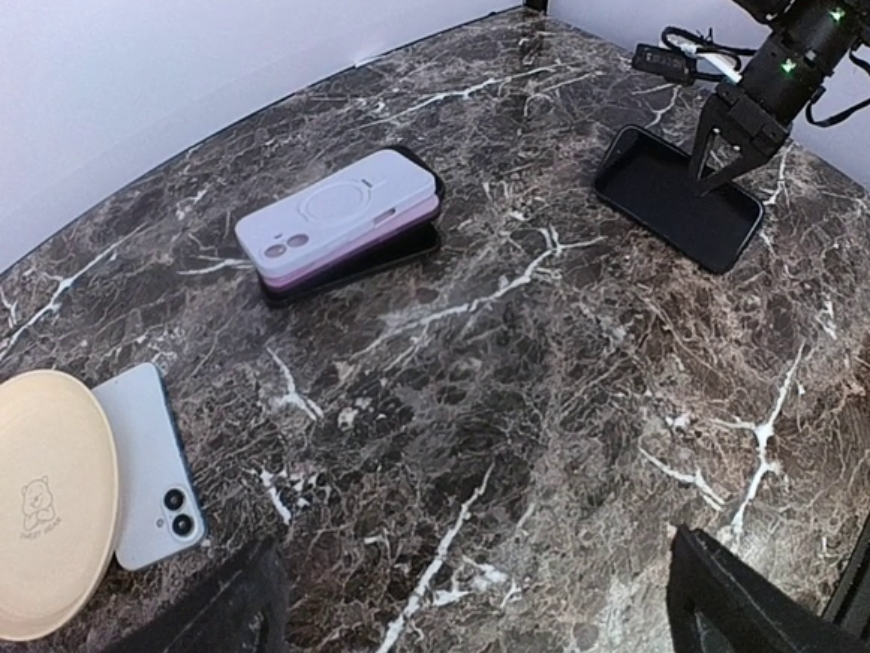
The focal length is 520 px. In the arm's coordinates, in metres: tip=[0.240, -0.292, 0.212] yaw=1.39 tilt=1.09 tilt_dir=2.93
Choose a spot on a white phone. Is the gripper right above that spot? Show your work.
White phone: pixel (151, 459)
Where the gripper would land: (457, 616)
Offset right in the picture ≈ -0.204 m
Offset up in the picture ≈ 0.079 m
Picture right, in the arm's axes = (cos(yaw), sin(yaw)) = (cos(1.39), sin(1.39)) = (0.180, 0.984)
Picture up, in the arm's axes = (-sin(yaw), cos(yaw)) = (-0.984, 0.180)
Move = offset right × picture right + offset up × picture up = -0.204 × (0.180, 0.984) + 0.079 × (-0.984, 0.180) = (-0.114, -0.187) m
Target = tip + move = (0.240, -0.292) + (-0.114, -0.187) = (0.126, -0.479) m
Length of the move = √((-0.114)² + (-0.187)²) = 0.219 m
Lined up (within 0.02 m)? 0.219 ≥ 0.02, so no
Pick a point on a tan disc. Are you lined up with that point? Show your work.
Tan disc: pixel (45, 496)
Where the gripper would land: (457, 616)
Offset right in the picture ≈ -0.293 m
Offset up in the picture ≈ 0.036 m
Picture right, in the arm's axes = (cos(yaw), sin(yaw)) = (cos(1.39), sin(1.39)) = (0.180, 0.984)
Picture up, in the arm's axes = (-sin(yaw), cos(yaw)) = (-0.984, 0.180)
Move = offset right × picture right + offset up × picture up = -0.293 × (0.180, 0.984) + 0.036 × (-0.984, 0.180) = (-0.088, -0.282) m
Target = tip + move = (0.240, -0.292) + (-0.088, -0.282) = (0.152, -0.574) m
Length of the move = √((-0.088)² + (-0.282)²) = 0.295 m
Lined up (within 0.02 m)? 0.295 ≥ 0.02, so no
